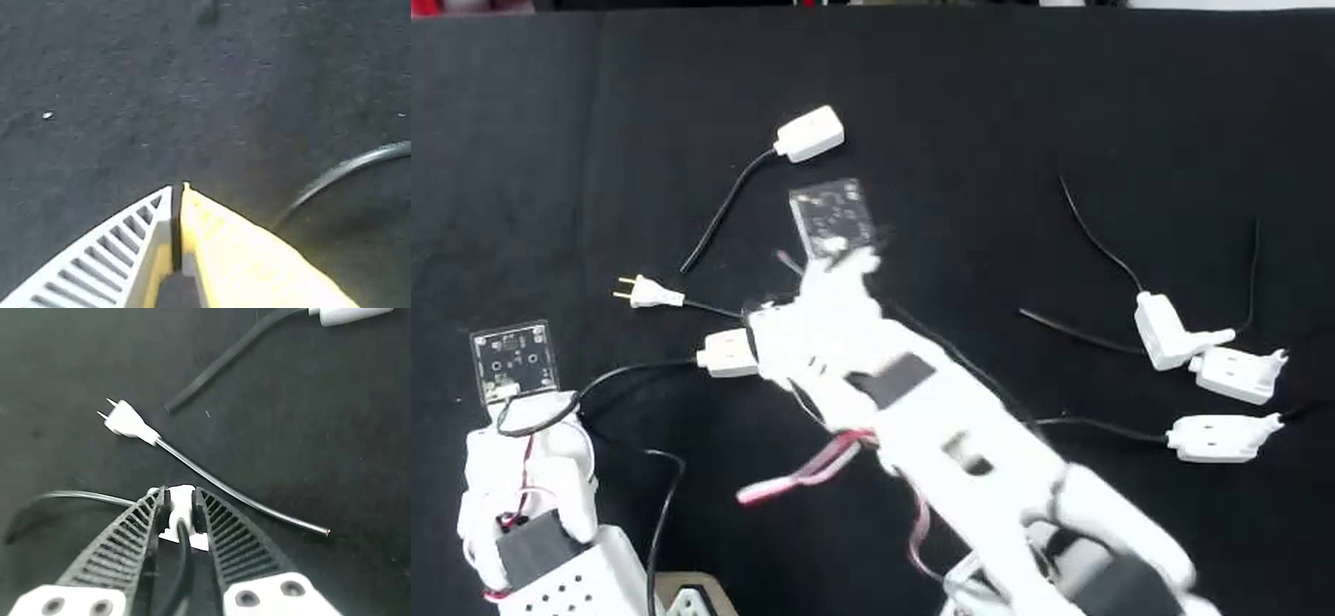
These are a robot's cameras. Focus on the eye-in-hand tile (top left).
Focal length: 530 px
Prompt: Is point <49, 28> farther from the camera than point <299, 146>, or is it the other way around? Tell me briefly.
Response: My answer is point <49, 28>.

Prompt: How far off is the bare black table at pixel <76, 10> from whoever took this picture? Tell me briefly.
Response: Around 7.2 inches.

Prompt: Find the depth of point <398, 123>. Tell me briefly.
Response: Around 6.1 inches.

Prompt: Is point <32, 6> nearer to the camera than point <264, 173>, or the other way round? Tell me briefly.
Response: Point <264, 173>, it seems.

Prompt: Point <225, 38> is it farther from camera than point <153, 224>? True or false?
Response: true

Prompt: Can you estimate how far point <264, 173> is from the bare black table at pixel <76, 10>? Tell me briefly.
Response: About 3.4 inches, straight-line.

